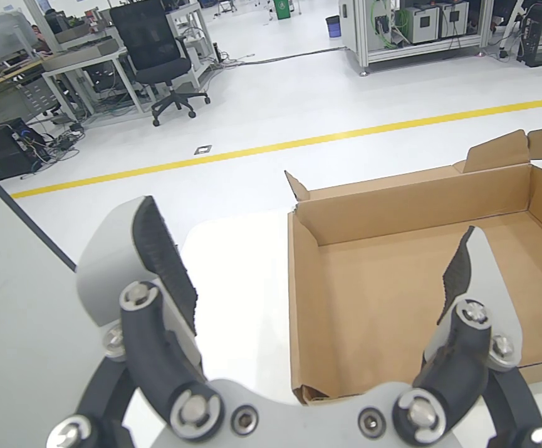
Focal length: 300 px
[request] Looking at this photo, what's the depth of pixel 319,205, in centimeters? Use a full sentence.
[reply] Pixel 319,205 has a depth from the camera of 39.2 cm.
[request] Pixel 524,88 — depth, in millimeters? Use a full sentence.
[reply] Pixel 524,88 sits 1924 mm from the camera.
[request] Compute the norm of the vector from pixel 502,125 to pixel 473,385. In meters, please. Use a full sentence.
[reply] A straight line from pixel 502,125 to pixel 473,385 would be 2.241 m long.
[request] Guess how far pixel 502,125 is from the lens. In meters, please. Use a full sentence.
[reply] Along the camera's viewing axis, pixel 502,125 is 1.677 m out.
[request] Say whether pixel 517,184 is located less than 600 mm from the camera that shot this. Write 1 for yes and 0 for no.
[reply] 1
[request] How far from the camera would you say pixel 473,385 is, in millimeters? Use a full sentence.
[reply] From where the picture was taken, pixel 473,385 is about 63 mm away.
